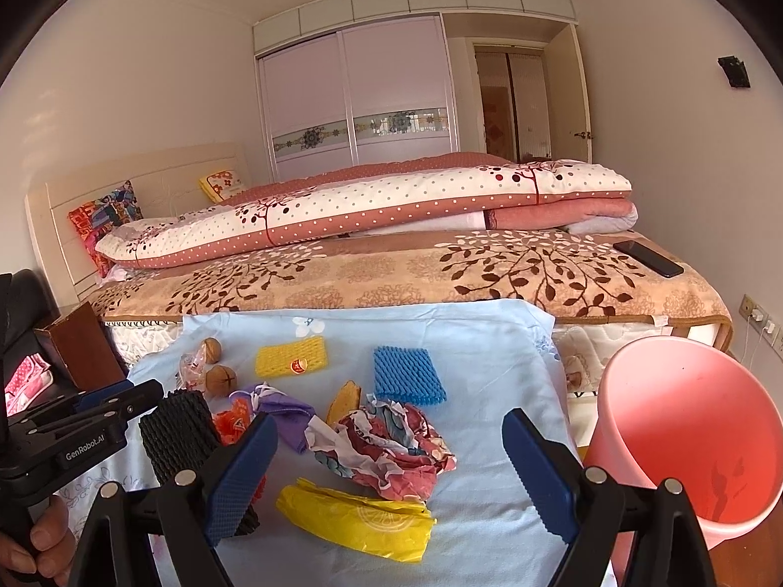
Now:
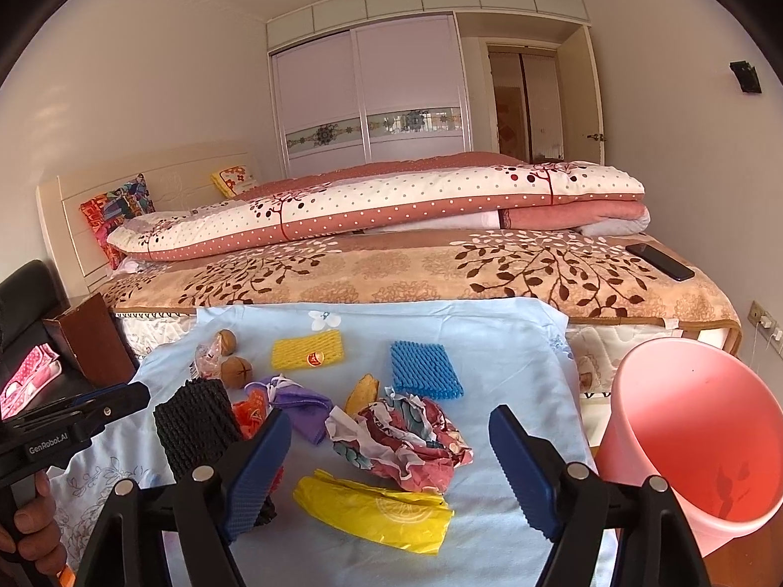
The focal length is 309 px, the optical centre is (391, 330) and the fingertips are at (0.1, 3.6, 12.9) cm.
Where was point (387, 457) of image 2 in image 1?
[367, 467]
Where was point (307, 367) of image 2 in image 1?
[290, 374]
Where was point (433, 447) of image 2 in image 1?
[415, 454]
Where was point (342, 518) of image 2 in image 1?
[324, 527]
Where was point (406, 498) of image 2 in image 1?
[387, 507]
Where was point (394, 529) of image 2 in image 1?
[377, 537]
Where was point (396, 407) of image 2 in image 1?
[378, 414]
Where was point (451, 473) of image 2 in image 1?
[434, 480]
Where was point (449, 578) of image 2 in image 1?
[434, 585]
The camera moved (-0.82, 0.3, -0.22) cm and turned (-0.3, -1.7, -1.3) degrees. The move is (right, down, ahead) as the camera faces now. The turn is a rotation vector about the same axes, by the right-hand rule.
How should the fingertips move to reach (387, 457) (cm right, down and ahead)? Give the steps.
In image 1: (367, 467)
Lens distortion: too large to triangulate
Depth by eye ≈ 15.9 cm
Right of the camera ≈ -0.2 cm
Down from the camera ≈ 7.0 cm
Offset = (right, down, depth) - fingertips = (-0.2, 7.0, 15.9) - (0.1, 3.6, 12.9) = (-0.3, 3.4, 3.0) cm
Between the fingers? no
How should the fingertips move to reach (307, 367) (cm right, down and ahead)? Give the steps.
In image 1: (290, 374)
Lens distortion: small
Corrected for the turn = (290, 374) rotated by (0.3, 1.7, 1.3) degrees = (299, 370)
Parallax in x = 299 - 307 = -8 px, too small to triangulate
Depth by eye ≈ 31.3 cm
Right of the camera ≈ -8.9 cm
Down from the camera ≈ 3.9 cm
Offset = (right, down, depth) - fingertips = (-8.9, 3.9, 31.3) - (0.1, 3.6, 12.9) = (-9.0, 0.3, 18.4) cm
Between the fingers? no
